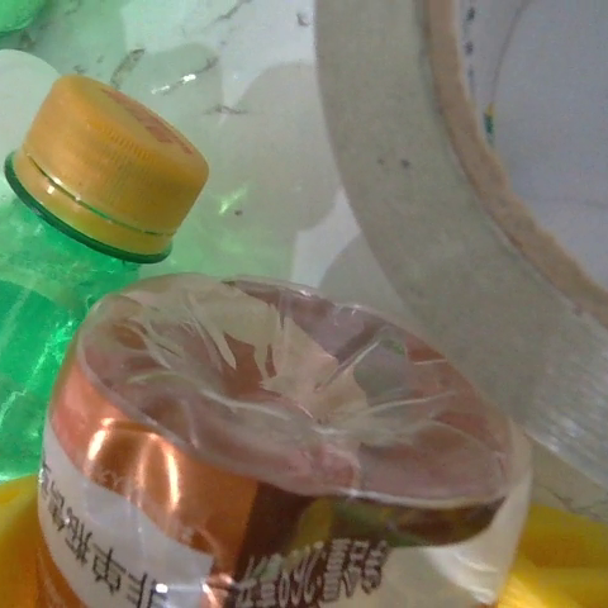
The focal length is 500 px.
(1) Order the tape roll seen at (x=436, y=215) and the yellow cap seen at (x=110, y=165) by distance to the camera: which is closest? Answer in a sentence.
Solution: Comparing the tape roll seen at (x=436, y=215) and the yellow cap seen at (x=110, y=165), the smaller distance from the camera belongs to the tape roll.
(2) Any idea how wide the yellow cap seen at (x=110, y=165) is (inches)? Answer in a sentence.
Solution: The yellow cap seen at (x=110, y=165) has a width of 1.1 inches.
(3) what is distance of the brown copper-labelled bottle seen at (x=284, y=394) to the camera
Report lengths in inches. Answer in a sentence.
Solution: The brown copper-labelled bottle seen at (x=284, y=394) has a depth from the camera of 2.5 inches.
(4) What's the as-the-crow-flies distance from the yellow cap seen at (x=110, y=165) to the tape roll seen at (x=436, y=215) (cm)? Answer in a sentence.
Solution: In the real scene, the yellow cap seen at (x=110, y=165) and the tape roll seen at (x=436, y=215) are separated by 4.8 centimeters, point to point.
